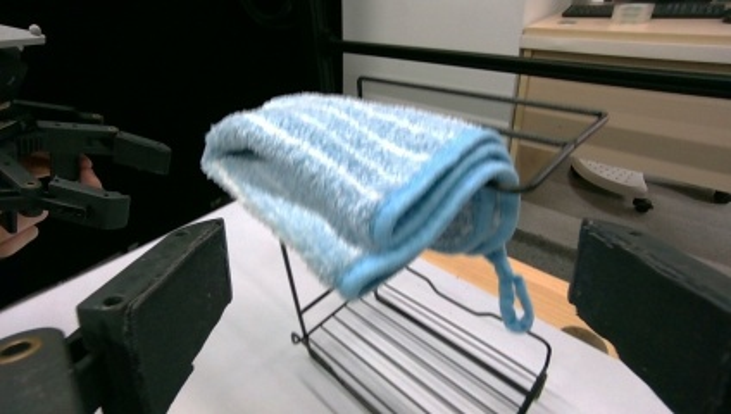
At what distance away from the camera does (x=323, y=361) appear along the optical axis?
0.385m

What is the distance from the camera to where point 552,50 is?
46.11 inches

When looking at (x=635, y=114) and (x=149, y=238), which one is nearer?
(x=635, y=114)

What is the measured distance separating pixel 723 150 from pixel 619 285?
136.4 centimetres

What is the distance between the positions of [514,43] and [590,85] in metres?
0.277

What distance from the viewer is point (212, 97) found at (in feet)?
4.589

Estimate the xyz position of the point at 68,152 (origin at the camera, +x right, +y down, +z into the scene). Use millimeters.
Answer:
(-217, -41, 272)

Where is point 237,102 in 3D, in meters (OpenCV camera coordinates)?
(-0.504, -0.418, 1.483)

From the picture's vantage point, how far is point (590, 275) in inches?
3.45

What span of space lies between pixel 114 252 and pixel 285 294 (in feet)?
3.886

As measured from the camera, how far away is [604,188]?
169.0 centimetres

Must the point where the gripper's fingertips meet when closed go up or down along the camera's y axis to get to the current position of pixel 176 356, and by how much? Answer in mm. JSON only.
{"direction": "down", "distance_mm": 21}

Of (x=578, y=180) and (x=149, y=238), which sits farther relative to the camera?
(x=578, y=180)

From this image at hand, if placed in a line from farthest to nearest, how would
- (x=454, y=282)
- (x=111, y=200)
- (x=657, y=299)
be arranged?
(x=454, y=282)
(x=111, y=200)
(x=657, y=299)

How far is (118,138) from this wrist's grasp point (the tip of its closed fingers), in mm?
273

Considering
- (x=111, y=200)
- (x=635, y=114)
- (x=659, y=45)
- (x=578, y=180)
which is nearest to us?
(x=111, y=200)

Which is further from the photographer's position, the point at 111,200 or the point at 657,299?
the point at 111,200

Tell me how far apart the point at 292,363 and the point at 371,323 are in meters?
0.096

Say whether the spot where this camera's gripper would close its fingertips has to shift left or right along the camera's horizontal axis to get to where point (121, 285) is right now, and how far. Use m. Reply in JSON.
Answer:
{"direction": "left", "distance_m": 0.051}

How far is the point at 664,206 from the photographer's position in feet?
5.077

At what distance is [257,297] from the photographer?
47.0cm

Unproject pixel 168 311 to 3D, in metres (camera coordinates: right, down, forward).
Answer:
(-0.037, 0.019, 0.069)

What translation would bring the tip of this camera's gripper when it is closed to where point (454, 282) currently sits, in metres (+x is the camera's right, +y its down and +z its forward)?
(0.104, 0.085, 0.358)

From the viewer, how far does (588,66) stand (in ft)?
2.880

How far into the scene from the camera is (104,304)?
6.0 centimetres
